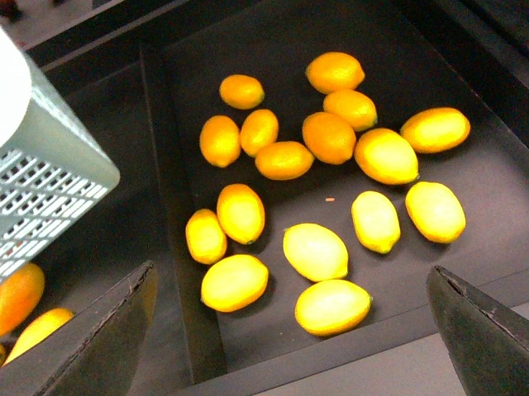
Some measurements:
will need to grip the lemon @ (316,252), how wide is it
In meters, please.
0.078 m
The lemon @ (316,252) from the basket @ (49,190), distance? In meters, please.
0.280 m
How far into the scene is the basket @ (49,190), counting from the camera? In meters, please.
0.278 m
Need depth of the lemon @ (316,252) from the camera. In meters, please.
0.394 m
